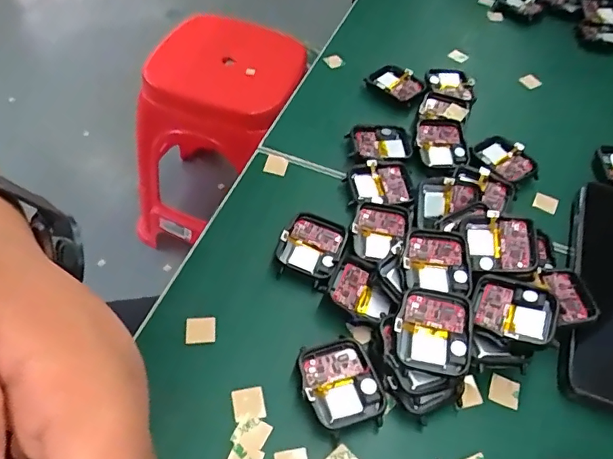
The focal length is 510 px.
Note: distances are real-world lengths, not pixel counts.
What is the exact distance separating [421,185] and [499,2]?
31.3 centimetres

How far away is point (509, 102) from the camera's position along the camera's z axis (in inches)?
21.36

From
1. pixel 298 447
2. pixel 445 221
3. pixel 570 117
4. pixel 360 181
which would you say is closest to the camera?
pixel 298 447

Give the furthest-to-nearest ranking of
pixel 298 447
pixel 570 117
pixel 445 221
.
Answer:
1. pixel 570 117
2. pixel 445 221
3. pixel 298 447

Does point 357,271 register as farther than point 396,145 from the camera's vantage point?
No

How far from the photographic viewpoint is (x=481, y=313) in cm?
27.1

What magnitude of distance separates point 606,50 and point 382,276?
39.1 cm

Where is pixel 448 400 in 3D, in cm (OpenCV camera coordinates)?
(7.2, 8.7, 25.7)

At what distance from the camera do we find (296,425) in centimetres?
24.7

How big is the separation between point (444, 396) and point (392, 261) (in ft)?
0.253

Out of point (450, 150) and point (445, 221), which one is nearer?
point (445, 221)

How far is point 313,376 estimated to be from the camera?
256 mm

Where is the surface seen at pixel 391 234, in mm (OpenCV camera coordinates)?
(54, 3, 321)

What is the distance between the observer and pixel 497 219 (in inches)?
11.82

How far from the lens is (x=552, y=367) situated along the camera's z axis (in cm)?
27.8

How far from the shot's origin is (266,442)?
0.791 ft

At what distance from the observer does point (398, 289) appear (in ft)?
0.941

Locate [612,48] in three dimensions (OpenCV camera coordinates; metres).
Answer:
(0.303, -0.179, 0.502)

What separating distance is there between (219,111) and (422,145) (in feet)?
1.834

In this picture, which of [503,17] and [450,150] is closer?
[450,150]

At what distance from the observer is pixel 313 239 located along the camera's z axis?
31.2cm

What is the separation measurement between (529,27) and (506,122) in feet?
0.322

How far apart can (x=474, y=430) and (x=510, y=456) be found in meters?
0.019
